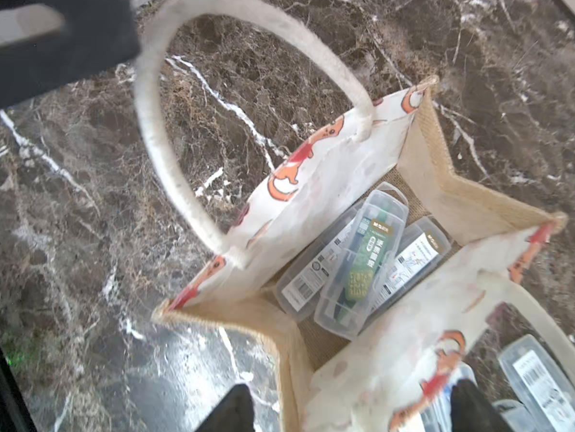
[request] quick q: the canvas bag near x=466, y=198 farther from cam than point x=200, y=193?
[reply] No.
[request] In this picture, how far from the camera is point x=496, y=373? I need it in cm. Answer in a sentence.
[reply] Seen from the camera, point x=496, y=373 lies at a depth of 28.3 centimeters.
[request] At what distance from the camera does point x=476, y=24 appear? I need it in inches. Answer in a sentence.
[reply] Point x=476, y=24 appears at a camera distance of 14.1 inches.
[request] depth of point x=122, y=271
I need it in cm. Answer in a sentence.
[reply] Looking through the camera, point x=122, y=271 is about 36.7 centimeters away.
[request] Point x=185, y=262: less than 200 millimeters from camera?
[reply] No.
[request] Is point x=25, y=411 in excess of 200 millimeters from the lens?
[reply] Yes.
